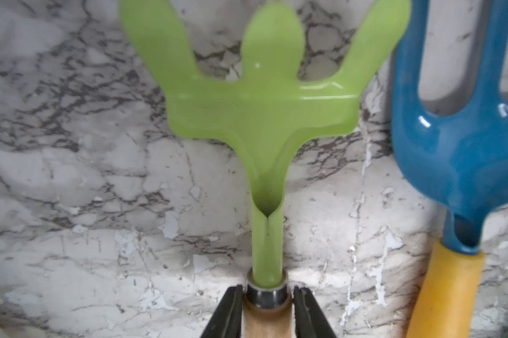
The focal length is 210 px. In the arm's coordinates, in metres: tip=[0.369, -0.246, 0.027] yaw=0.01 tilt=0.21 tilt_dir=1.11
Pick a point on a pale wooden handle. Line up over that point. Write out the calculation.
Pale wooden handle: pixel (267, 334)
Going straight down, the gripper lands at: (266, 296)
Error right in the image ≈ -0.001 m
Error up in the image ≈ -0.007 m
Image right, in the arm's axes = (cos(yaw), sin(yaw)) = (cos(0.01), sin(0.01)) = (1.000, 0.010)
Image up, in the arm's axes = (-sin(yaw), cos(yaw)) = (-0.010, 1.000)
Move = error right × image right + error up × image up = -0.001 × (1.000, 0.010) + (-0.007) × (-0.010, 1.000) = (-0.001, -0.007) m
Goal = tip + move = (0.369, -0.246) + (-0.001, -0.007) = (0.368, -0.253) m
Length of the move = √((-0.001)² + (-0.007)²) = 0.007 m
Already lined up (within 0.02 m)? 0.007 < 0.02, so yes
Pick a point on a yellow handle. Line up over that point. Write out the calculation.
Yellow handle: pixel (442, 316)
Going straight down, the gripper lands at: (266, 296)
Error right in the image ≈ 0.079 m
Error up in the image ≈ -0.009 m
Image right, in the arm's axes = (cos(yaw), sin(yaw)) = (cos(0.01), sin(0.01)) = (1.000, 0.010)
Image up, in the arm's axes = (-sin(yaw), cos(yaw)) = (-0.010, 1.000)
Move = error right × image right + error up × image up = 0.079 × (1.000, 0.010) + (-0.009) × (-0.010, 1.000) = (0.079, -0.008) m
Goal = tip + move = (0.369, -0.246) + (0.079, -0.008) = (0.448, -0.254) m
Length of the move = √(0.079² + (-0.008)²) = 0.079 m
Already lined up (within 0.02 m)? 0.079 ≥ 0.02, so no
